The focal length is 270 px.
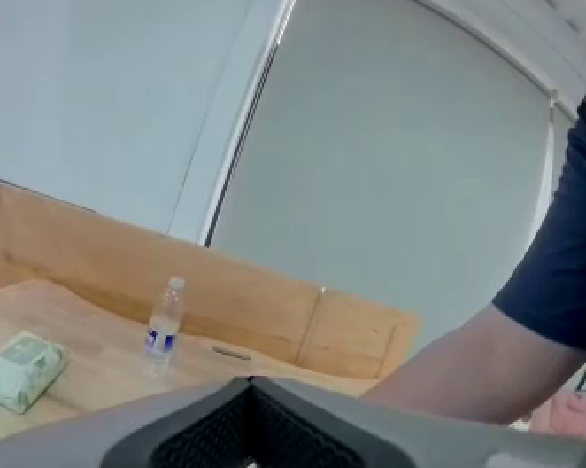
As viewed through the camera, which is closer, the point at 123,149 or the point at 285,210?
the point at 123,149

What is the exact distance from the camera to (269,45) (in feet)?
3.356

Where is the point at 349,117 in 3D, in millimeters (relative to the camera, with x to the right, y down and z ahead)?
(250, -499, 1111)

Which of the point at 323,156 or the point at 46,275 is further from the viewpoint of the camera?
the point at 323,156

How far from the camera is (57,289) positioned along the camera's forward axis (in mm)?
658

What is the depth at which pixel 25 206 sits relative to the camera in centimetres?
67.3

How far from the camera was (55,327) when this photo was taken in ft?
1.602

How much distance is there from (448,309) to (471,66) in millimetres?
1312

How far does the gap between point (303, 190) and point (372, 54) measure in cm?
75.0

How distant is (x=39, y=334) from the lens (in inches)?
16.93

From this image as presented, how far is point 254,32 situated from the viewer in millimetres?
857

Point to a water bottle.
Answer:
(165, 325)

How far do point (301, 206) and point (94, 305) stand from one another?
83.8cm

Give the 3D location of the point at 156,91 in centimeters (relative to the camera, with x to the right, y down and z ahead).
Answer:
(-46.0, -50.7, 79.8)

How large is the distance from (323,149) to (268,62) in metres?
0.447

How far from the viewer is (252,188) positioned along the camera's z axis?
1.047 meters

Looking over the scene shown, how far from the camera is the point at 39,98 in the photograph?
708 millimetres

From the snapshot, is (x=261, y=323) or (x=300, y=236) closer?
(x=261, y=323)
